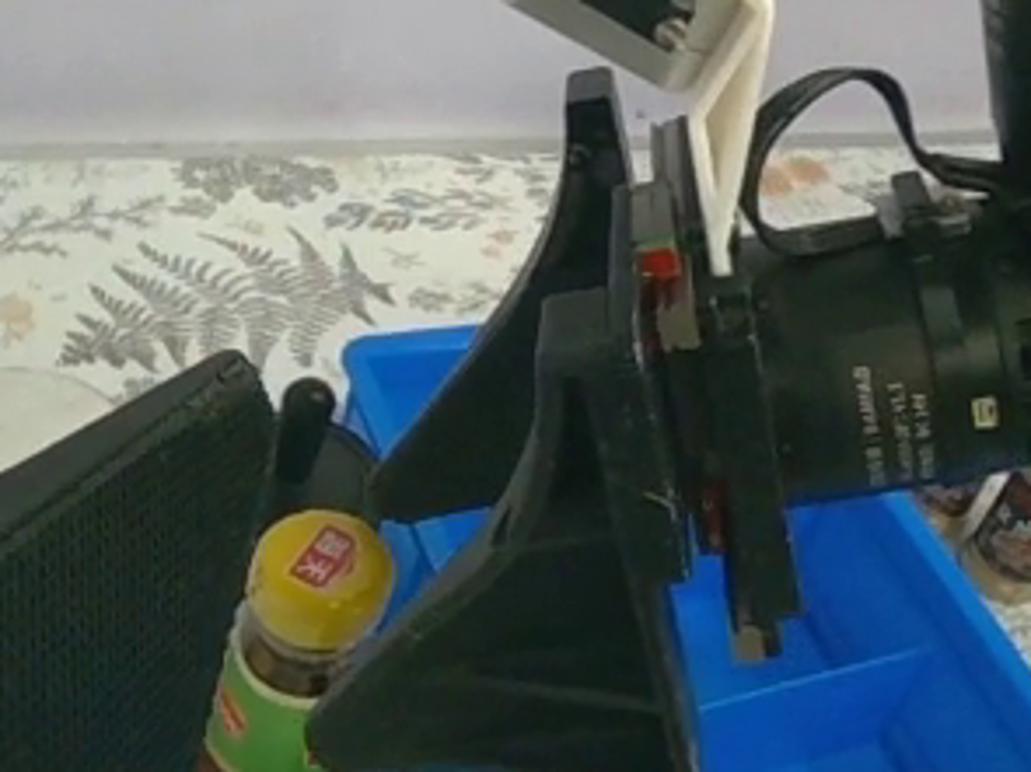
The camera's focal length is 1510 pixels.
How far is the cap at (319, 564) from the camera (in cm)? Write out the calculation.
Physical size ≈ 3.2 cm
Edge pixels: (319, 511), (319, 647)
Size in the image = 647 − 511 = 136 px
Distance from the camera = focal length × physical size / size in the image = 1510 × 3.2 / 136 = 35.5 cm
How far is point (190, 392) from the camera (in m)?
0.129
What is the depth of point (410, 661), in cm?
28.1
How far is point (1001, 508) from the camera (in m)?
0.680
